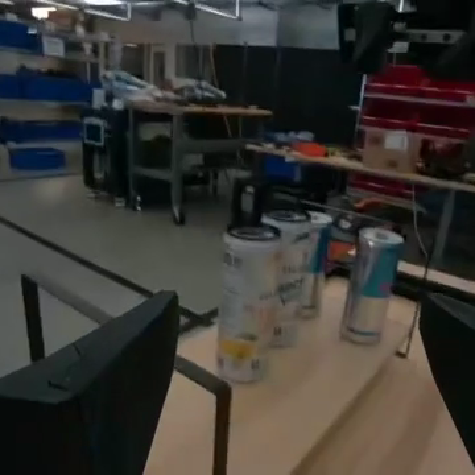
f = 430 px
**Question:** Gripper pointing at the white can seen at (252, 243) with under 4 centimetres of offset from its axis? Return a boolean.
**Answer:** False

**Question:** What advance is still needed to bring the fingertips level with the white can seen at (252, 243)? Report lengths in cm. A rough figure will do. Write numbers in words.
**Answer:** Twenty-seven centimetres.

**Question:** From the tips of the fingers, how far is it to the silver can seen at (379, 242)? Report lengths in cm. A rough figure will do. Write numbers in words.
**Answer:** Thirty-nine centimetres.

